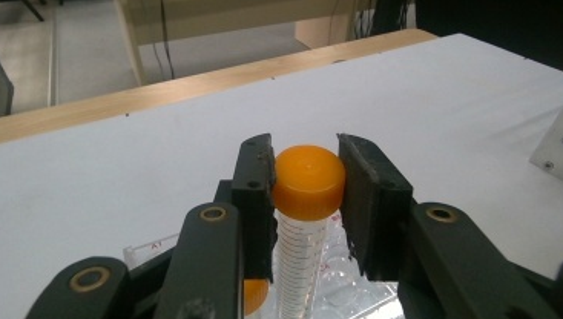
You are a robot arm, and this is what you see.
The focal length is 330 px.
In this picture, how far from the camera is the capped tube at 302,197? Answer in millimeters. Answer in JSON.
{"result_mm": 95}
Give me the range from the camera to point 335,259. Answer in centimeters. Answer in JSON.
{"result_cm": 24.3}
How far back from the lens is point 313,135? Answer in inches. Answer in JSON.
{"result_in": 14.6}
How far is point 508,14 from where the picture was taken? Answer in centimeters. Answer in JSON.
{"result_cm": 110.8}
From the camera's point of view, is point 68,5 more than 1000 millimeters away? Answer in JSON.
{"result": true}
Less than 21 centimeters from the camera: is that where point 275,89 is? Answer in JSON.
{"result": false}
